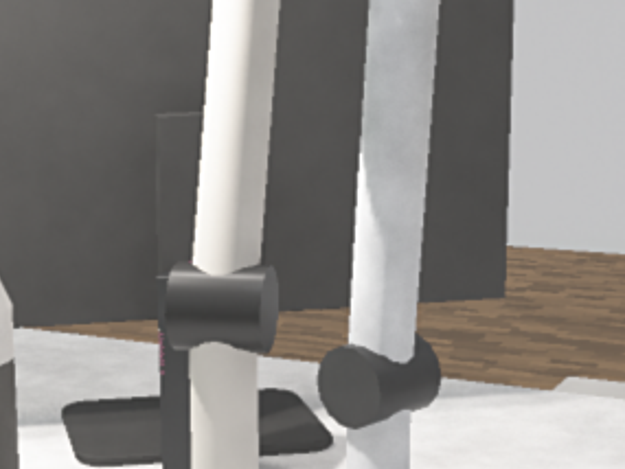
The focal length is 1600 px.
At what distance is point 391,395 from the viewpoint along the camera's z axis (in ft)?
3.61

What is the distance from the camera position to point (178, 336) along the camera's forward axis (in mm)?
990

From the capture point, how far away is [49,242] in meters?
1.34

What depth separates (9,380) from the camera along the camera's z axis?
41.78 inches

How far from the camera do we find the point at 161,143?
1319mm

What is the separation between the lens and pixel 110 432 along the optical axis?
1.36m

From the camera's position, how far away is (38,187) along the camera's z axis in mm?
1327

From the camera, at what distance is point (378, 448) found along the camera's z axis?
112.0 cm

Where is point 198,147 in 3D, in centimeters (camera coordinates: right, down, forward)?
(-9.4, -7.2, 132.8)

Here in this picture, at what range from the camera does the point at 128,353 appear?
5.455ft

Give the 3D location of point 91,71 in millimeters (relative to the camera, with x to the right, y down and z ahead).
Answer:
(-182, -135, 1321)

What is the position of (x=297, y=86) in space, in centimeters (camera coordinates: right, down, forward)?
(-1.4, -12.4, 136.7)
